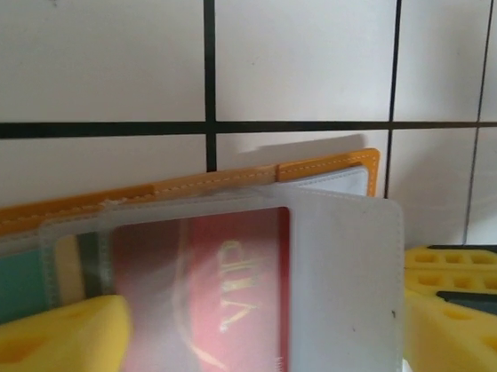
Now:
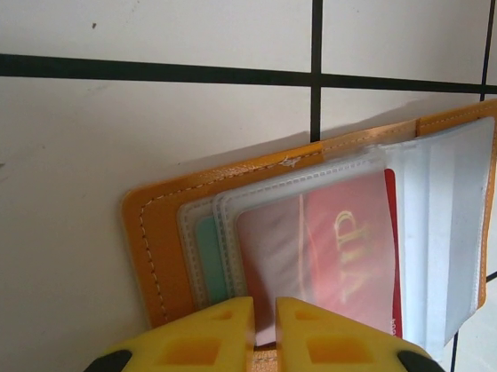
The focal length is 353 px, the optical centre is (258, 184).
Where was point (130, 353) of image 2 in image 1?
on the gripper
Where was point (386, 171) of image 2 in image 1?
[279, 208]
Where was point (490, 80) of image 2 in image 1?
[397, 117]
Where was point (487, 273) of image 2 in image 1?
hidden
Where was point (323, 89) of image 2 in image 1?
[218, 134]
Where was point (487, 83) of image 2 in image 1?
[395, 119]
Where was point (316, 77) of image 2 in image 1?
[210, 125]
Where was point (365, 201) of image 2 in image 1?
[256, 233]
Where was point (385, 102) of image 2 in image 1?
[285, 142]
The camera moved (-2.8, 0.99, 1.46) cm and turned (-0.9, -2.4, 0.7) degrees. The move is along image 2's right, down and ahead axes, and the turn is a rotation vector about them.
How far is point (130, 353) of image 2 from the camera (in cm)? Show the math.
Match in image 1: it moves with the camera, so can't triangulate
Estimated depth ~ 6.3 cm
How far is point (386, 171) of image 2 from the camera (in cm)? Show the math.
Match in image 1: (279, 208)
Lens distortion: small
With the camera's turn undone = (279, 208) rotated by (0.9, 2.4, -0.7) degrees = (294, 202)
Shift in x = 294 - 386 = -92 px
Pixels from centre = 294 - 258 = 36 px
Depth = (focal length * move right - pixels from centre * move ahead) / shift = (353 * (-2.8) - 36 * 1.46) / (-92) = (-988.4 - 52.56) / (-92) = -1040.96 / (-92) = 11.3 cm
